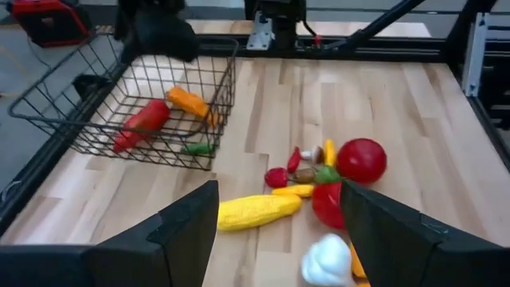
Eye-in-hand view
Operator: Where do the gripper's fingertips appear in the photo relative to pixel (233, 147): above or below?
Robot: The gripper's fingertips appear below pixel (233, 147) in the photo.
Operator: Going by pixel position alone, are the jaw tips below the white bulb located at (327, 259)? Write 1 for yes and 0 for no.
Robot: 0.
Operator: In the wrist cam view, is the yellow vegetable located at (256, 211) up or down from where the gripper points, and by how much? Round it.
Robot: Should be 14 cm down.
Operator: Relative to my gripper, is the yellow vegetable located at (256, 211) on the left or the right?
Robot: Left, that's it.
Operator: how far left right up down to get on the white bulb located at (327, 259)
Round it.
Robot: Needs 6 cm right and 15 cm down to point at the white bulb located at (327, 259).
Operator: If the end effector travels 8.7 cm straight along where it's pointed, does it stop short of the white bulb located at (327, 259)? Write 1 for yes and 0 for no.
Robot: 1
